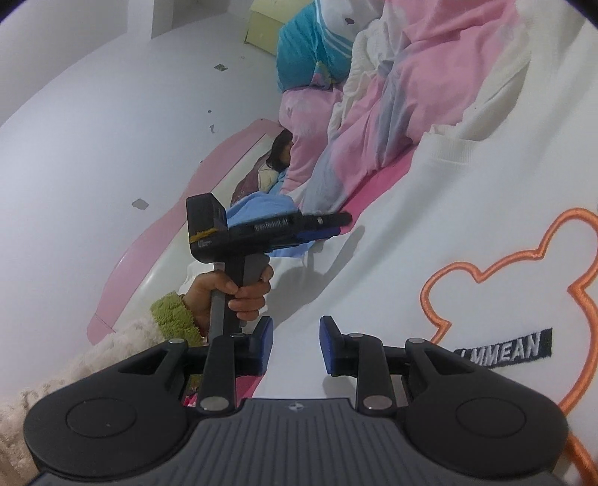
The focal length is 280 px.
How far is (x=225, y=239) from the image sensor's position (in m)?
0.29

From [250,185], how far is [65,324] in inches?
42.23

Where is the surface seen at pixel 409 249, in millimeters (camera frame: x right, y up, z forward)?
(80, 6, 188)

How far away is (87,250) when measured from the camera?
3.462ft

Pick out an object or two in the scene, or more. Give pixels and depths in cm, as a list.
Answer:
- white wall (112, 111): 127.5 cm
- white sweatshirt (430, 240): 16.9 cm
- black word label (505, 348): 7.7 cm
- pink headboard (148, 231): 114.9 cm

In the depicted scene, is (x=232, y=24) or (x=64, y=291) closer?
(x=64, y=291)

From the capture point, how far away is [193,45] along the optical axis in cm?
162.4

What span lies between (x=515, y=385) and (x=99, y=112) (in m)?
1.99

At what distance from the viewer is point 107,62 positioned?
133.4 centimetres

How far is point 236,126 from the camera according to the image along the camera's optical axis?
4.968ft

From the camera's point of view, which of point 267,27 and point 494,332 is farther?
point 267,27

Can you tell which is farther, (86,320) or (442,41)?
(86,320)

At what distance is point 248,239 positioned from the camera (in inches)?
11.58

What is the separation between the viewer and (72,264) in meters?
1.01

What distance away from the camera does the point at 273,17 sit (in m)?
1.45

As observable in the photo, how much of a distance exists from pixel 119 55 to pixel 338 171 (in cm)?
219.6

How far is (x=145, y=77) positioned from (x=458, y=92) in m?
2.02

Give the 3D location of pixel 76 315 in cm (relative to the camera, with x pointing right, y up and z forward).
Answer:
(-100.1, -26.3, 95.5)
